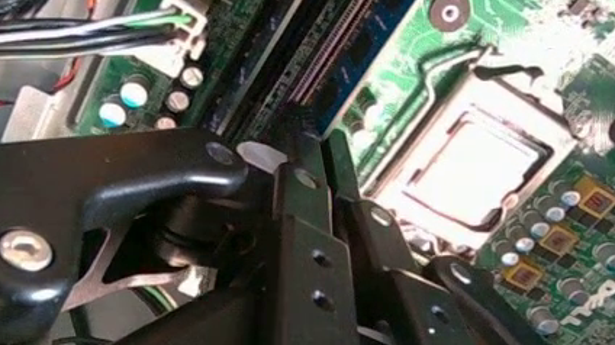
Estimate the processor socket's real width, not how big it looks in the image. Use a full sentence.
The width of the processor socket is 5.4 cm.

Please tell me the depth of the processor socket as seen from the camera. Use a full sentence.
The processor socket appears at a camera distance of 18.2 cm.

